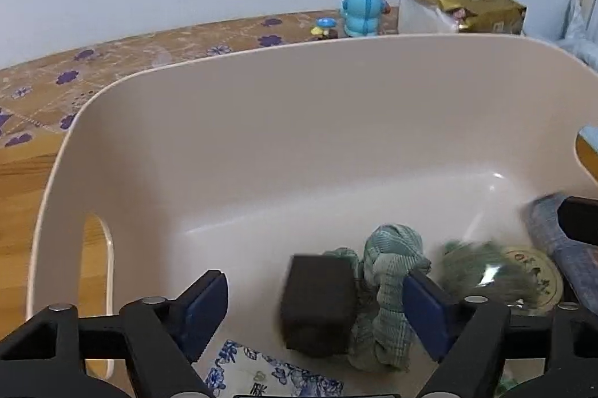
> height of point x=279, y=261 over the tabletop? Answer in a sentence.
Measured up from the tabletop, point x=279, y=261 is at 0.0 cm.
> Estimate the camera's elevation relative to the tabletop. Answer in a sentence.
The lens's height over the tabletop is 22.4 cm.
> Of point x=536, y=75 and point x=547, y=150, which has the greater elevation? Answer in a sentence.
The one that's higher is point x=536, y=75.
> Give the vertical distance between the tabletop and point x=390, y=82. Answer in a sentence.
Relative to the tabletop, the height of point x=390, y=82 is 9.0 cm.
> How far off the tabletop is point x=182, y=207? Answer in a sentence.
Relative to the tabletop, the height of point x=182, y=207 is 2.2 cm.
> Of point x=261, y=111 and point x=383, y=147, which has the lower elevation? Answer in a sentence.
Of point x=261, y=111 and point x=383, y=147, point x=383, y=147 is lower.
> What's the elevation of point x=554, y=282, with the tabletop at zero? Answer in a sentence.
Relative to the tabletop, the height of point x=554, y=282 is 2.4 cm.
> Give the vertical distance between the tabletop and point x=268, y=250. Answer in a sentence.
Relative to the tabletop, the height of point x=268, y=250 is 0.0 cm.
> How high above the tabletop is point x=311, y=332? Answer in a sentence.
Relative to the tabletop, the height of point x=311, y=332 is 4.7 cm.
